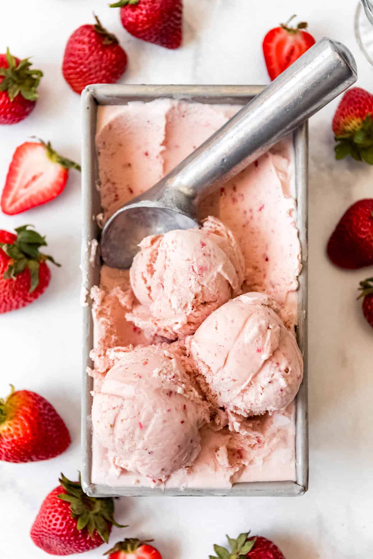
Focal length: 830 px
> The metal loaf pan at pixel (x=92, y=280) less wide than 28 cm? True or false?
true
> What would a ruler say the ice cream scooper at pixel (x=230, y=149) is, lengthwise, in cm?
That's around 17.6 cm.
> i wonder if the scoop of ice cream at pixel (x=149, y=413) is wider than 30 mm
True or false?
true
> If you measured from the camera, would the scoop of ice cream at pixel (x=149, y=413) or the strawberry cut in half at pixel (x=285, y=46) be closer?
The scoop of ice cream, I think.
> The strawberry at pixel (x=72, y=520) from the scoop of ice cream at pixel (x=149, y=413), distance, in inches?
roughly 4.9 in
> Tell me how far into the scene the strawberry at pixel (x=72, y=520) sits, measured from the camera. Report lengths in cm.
It's 51.3 cm away.
